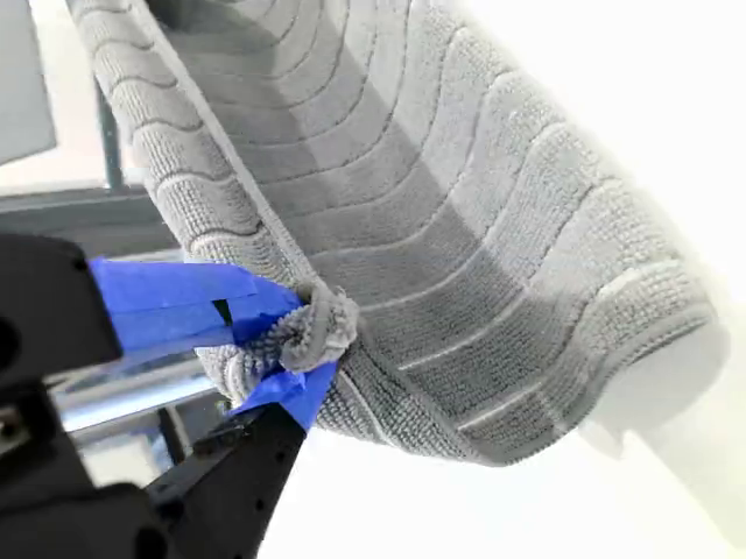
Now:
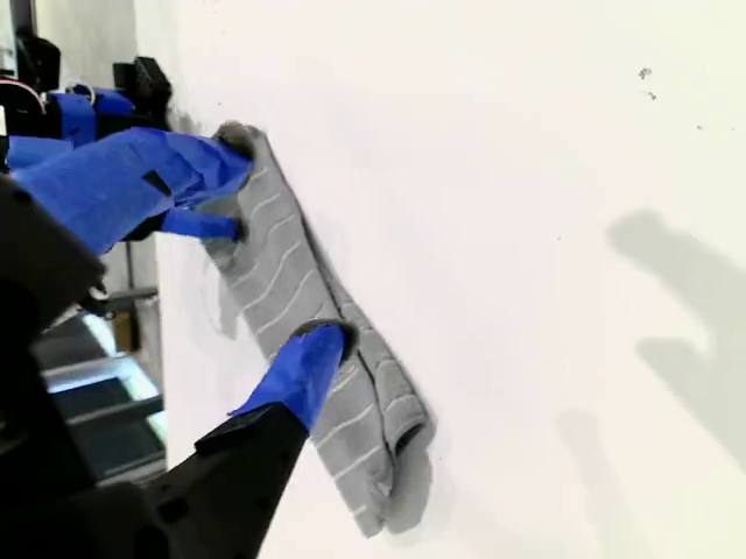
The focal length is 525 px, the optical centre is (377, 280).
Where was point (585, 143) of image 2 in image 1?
out of view
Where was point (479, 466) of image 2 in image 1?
out of view
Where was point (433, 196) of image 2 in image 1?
out of view
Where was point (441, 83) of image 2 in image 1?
out of view
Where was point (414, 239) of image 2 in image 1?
out of view
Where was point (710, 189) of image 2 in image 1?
out of view
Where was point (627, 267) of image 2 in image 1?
out of view
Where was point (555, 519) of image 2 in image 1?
out of view
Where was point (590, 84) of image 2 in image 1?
out of view
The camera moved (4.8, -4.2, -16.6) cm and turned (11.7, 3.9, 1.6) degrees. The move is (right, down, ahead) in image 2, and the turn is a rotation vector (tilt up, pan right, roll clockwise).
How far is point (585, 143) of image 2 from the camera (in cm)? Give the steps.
Match in image 1: out of view, so can't triangulate
Estimated depth ≈ 21.4 cm
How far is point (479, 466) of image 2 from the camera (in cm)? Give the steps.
Match in image 1: out of view, so can't triangulate
Estimated depth ≈ 28.6 cm
